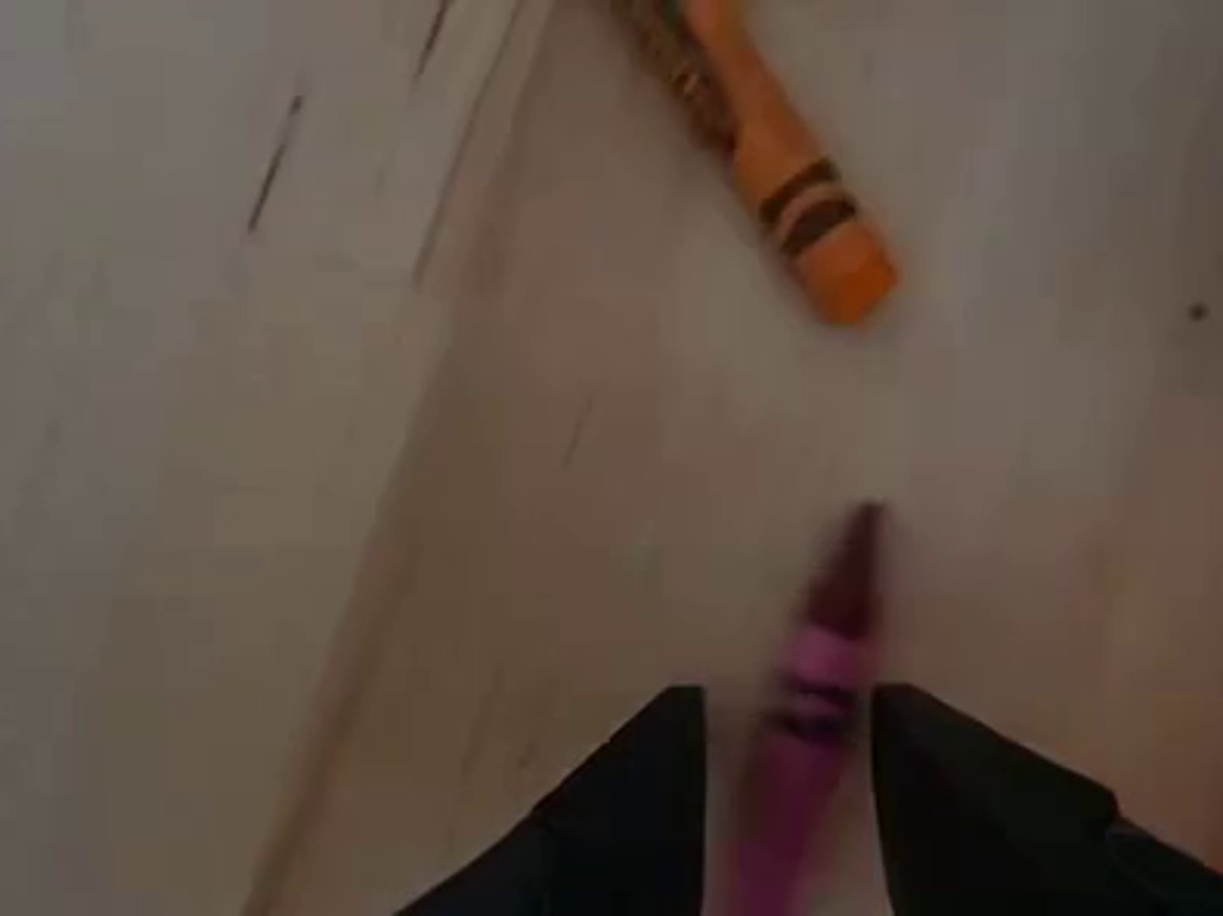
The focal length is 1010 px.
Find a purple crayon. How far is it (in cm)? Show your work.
Pixel: (809, 673)
Edge pixels: (736, 796), (825, 823)
Span in pixels = √((825 − 736)² + (823 − 796)²) = 93 px
Physical span ≈ 1.1 cm
Depth = focal length × physical span ÷ span in pixels = 1010 × 1.1 ÷ 93 = 11.9 cm
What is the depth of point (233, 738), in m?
0.104
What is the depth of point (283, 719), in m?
0.104
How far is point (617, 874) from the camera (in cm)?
6.5
